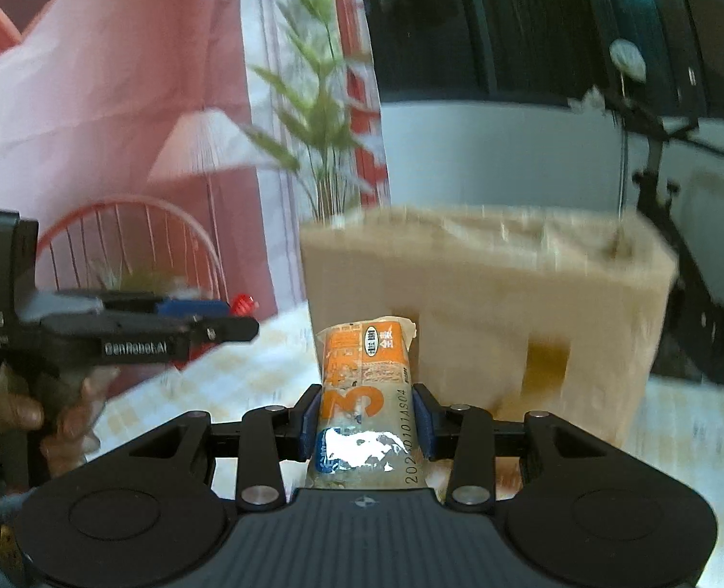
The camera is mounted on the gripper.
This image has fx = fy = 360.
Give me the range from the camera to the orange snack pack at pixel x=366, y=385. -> 12.5cm
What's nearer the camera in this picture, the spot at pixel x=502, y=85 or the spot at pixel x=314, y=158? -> The spot at pixel x=314, y=158
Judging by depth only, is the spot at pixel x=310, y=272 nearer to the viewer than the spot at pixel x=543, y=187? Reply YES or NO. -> YES
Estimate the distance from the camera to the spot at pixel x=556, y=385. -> 20.6cm
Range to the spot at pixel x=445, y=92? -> 121.1cm
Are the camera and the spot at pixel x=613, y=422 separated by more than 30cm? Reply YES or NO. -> NO
